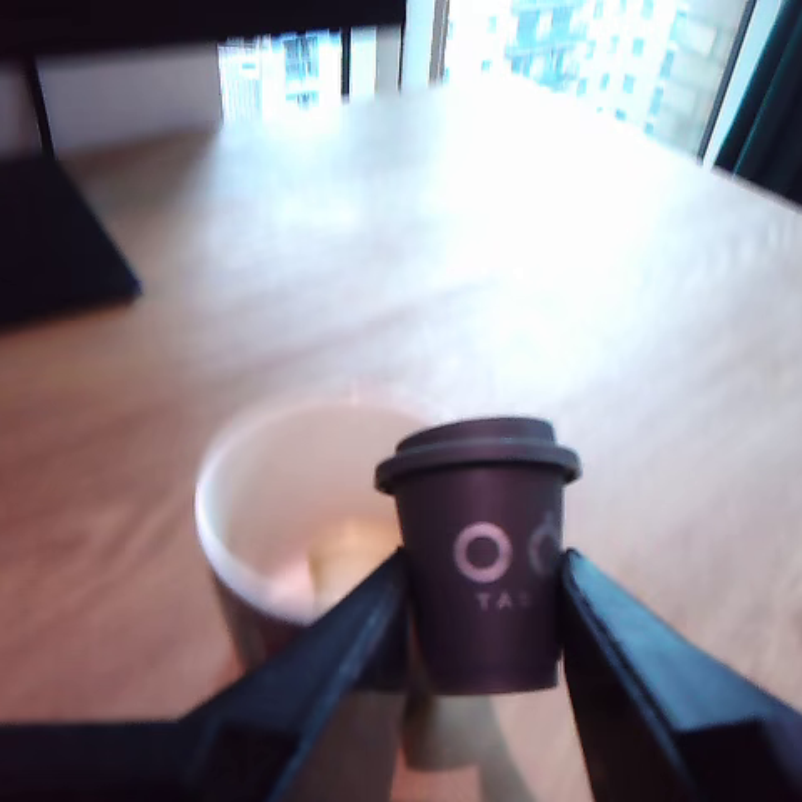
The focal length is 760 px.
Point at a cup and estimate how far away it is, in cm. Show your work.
Position in the image: (477, 485)
Edge pixels: (475, 419), (489, 693)
Span in pixels = sqrt((489 - 475)^2 + (693 - 419)^2) = 274 px
Real span ≈ 4.1 cm
Depth = focal length * real span / span in pixels = 760 * 4.1 / 274 = 11.4 cm
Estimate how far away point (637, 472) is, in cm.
34.7
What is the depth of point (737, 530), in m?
0.33
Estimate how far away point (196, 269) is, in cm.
43.2
